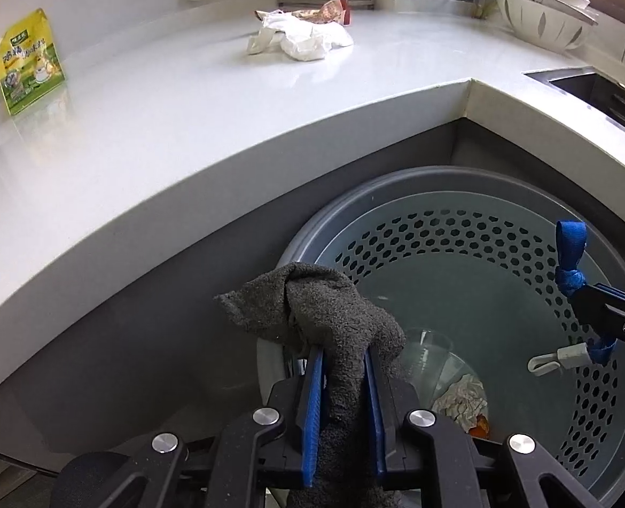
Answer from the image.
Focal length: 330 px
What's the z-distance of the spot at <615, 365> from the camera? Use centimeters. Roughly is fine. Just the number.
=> 16
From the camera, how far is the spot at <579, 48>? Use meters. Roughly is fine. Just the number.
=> 0.43
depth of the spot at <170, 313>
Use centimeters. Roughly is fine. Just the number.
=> 17
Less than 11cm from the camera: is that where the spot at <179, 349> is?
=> No
